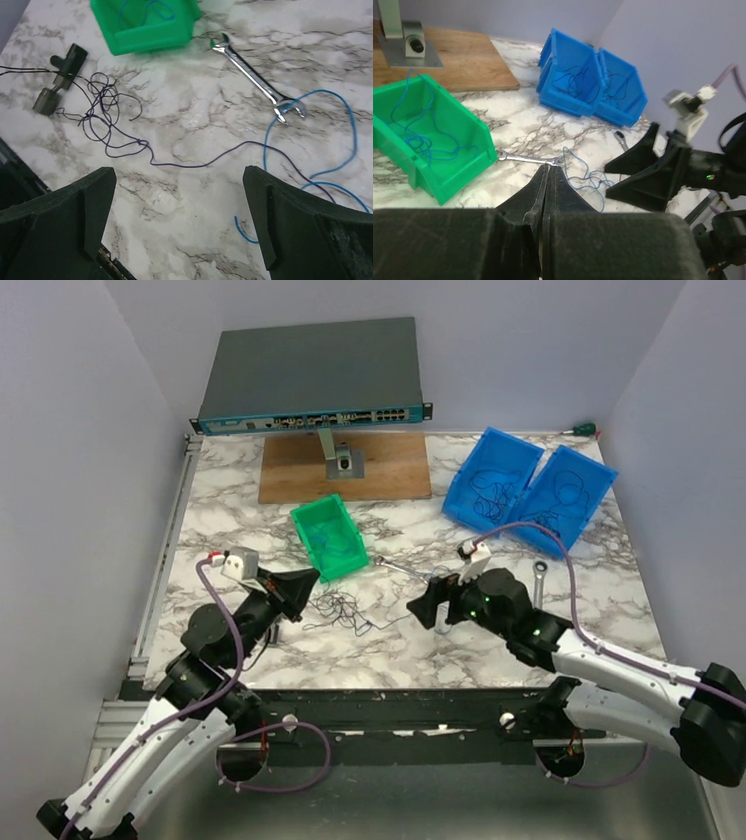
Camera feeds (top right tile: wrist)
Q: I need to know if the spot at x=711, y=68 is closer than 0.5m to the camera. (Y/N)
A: N
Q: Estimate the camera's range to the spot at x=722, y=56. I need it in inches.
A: Somewhere near 26.6in.
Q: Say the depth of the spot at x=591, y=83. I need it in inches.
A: About 25.2in from the camera.
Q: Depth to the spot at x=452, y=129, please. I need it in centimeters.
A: The depth is 39.9cm.
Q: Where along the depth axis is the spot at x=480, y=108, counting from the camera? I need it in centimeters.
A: Somewhere near 49.7cm.
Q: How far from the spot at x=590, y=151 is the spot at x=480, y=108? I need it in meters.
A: The distance is about 0.280m.
